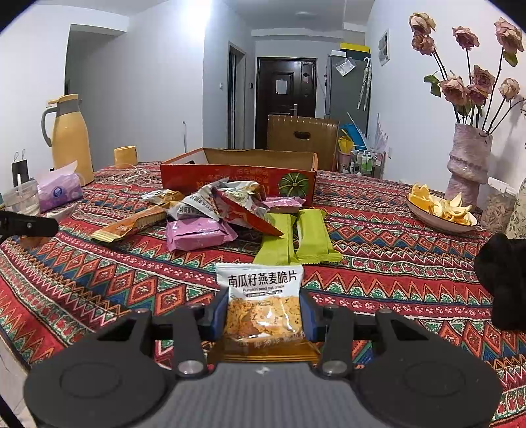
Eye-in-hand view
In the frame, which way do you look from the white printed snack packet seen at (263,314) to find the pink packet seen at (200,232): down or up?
up
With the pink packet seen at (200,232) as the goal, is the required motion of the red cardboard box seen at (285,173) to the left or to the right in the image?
left
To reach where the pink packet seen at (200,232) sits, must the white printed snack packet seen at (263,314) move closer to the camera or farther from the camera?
farther
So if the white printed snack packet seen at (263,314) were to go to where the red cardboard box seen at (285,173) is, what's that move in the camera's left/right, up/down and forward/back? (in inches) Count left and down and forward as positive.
[-2, -6, 12]
